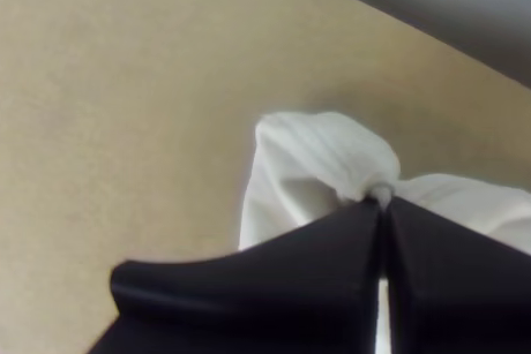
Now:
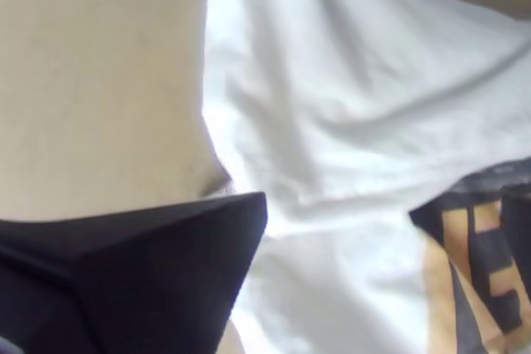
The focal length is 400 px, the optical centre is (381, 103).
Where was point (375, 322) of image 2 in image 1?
out of view
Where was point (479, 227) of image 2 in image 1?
out of view
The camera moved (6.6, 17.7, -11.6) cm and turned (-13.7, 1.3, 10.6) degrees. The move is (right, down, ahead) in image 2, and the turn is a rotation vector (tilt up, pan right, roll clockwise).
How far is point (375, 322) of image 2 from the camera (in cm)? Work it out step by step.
In image 1: out of view, so can't triangulate
Depth by eye: about 19.7 cm
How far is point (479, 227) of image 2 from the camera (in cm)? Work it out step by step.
In image 1: out of view, so can't triangulate
Depth by eye: about 23.9 cm
